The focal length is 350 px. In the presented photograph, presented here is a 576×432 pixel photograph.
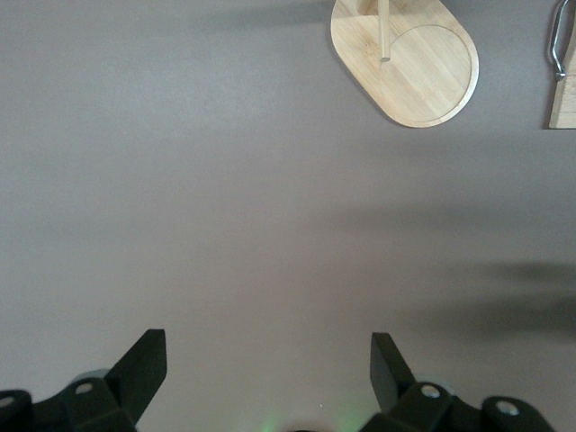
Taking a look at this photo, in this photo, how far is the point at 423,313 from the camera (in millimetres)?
570

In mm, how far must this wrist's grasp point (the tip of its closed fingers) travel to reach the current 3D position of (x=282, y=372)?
506

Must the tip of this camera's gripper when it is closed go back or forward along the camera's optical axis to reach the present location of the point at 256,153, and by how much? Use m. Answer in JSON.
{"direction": "forward", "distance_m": 0.351}

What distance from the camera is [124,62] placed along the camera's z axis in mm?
491

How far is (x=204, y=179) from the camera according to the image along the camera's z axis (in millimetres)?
532

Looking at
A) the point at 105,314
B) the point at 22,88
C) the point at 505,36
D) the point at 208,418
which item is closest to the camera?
the point at 505,36

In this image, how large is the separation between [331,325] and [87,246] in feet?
1.41

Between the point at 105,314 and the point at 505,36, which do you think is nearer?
the point at 505,36

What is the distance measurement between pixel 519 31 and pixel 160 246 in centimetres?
59.5

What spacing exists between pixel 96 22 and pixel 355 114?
0.38 meters

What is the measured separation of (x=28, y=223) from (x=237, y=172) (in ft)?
1.21

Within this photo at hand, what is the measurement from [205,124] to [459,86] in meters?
0.35

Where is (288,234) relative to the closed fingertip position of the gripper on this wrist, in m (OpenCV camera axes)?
(0.007, -0.039, 0.383)

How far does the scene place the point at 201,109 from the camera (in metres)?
0.50

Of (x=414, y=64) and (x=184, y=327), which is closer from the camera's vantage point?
(x=414, y=64)

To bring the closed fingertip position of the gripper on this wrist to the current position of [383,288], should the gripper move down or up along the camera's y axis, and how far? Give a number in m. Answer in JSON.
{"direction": "down", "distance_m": 0.048}

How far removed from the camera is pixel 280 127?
1.645ft

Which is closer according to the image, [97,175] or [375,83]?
[375,83]

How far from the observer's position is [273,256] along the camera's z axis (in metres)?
0.56

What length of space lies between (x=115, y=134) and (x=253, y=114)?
0.696 feet

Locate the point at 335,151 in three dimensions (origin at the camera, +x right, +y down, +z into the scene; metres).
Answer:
(0.064, -0.099, 0.506)

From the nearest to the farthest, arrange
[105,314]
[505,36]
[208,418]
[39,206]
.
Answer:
[505,36]
[39,206]
[105,314]
[208,418]

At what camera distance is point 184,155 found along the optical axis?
523mm

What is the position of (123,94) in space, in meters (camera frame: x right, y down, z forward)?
(-0.243, -0.182, 0.504)

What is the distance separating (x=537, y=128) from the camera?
0.48 m

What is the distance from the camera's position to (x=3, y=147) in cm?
54.0

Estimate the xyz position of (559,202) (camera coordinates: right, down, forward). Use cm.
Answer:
(39.0, -2.6, 50.2)
